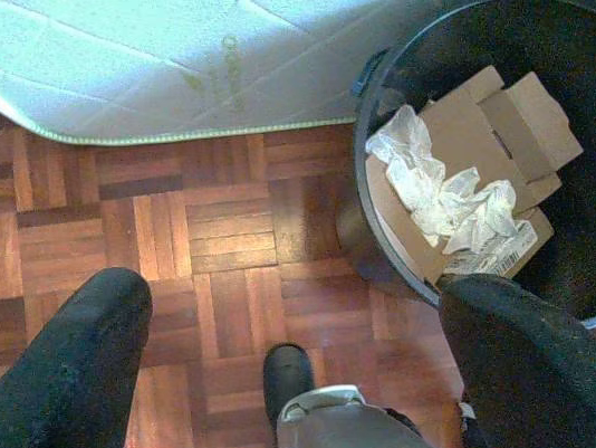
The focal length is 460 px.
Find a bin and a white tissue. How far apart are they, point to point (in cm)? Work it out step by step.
Bin: pixel (567, 41), depth ≈ 40.7 cm
White tissue: pixel (445, 207), depth ≈ 50.0 cm
Difference in the image plane ≈ 15.5 cm
Depth difference = 50.0 - 40.7 = 9.3 cm
Total distance = √(difference in the image plane² + depth difference²) = √(15.5² + 9.3²) = 18.1 cm
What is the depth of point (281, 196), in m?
0.639
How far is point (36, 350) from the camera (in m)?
0.068
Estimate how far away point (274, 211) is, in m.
0.639
